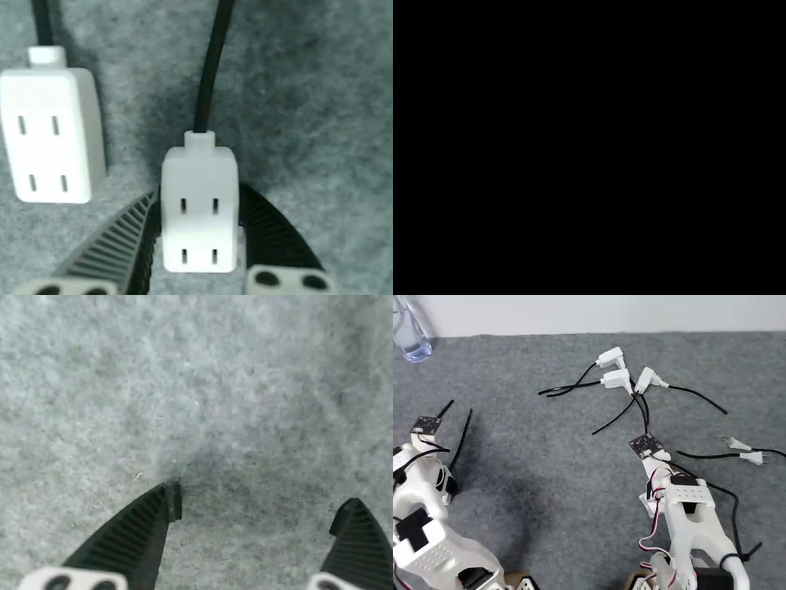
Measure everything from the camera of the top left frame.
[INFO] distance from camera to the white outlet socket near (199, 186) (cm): 10.2
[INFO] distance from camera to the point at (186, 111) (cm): 11.8
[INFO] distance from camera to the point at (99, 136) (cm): 12.0
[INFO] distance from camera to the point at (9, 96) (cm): 10.2
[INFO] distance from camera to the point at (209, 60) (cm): 10.4
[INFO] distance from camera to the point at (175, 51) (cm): 11.0
